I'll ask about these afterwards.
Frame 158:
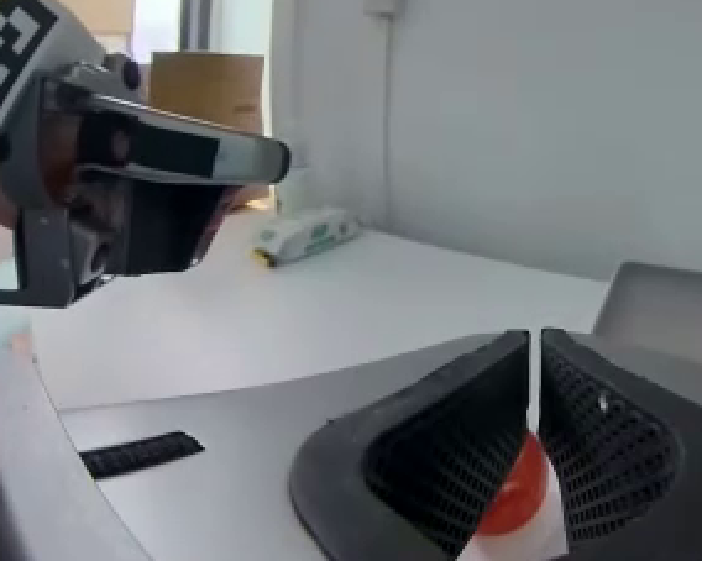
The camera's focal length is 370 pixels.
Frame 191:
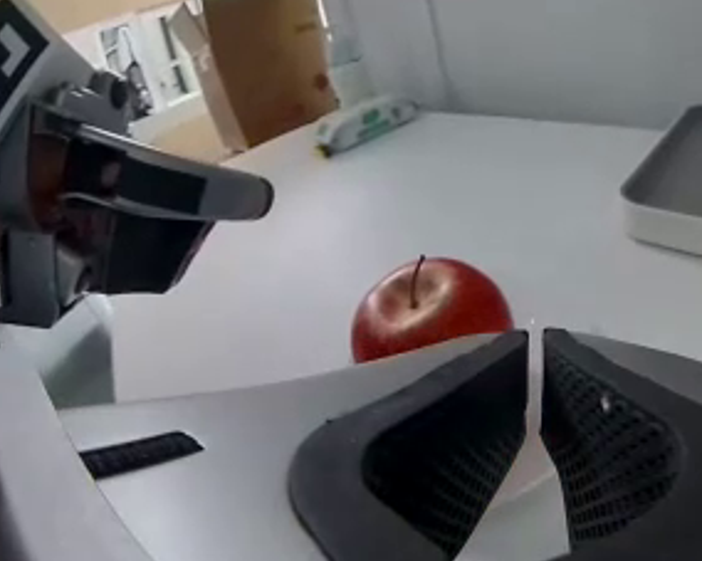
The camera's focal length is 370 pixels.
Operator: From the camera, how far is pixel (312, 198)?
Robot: 53.7 cm
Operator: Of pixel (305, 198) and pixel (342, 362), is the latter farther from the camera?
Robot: No
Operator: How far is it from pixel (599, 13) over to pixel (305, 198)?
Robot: 53.3 cm
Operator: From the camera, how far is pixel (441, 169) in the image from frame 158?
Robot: 76.0 cm
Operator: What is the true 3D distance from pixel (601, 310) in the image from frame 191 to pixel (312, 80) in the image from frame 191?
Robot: 107.4 cm
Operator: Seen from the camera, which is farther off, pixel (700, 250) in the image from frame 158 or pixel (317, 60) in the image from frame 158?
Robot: Pixel (317, 60) in the image from frame 158
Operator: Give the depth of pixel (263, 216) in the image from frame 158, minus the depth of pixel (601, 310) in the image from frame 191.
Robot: 75.0 cm
